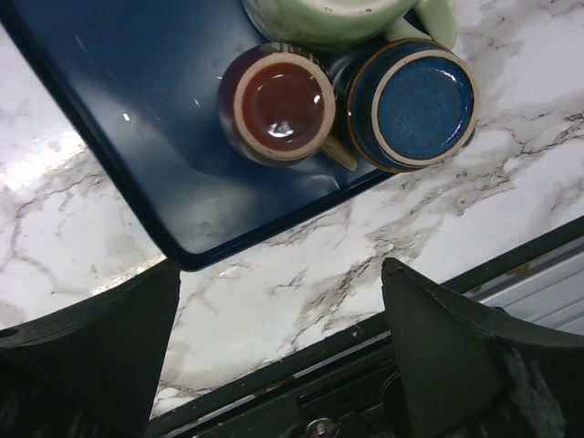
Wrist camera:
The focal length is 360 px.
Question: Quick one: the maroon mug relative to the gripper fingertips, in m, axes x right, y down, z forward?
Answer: (-0.001, -0.067, -0.005)

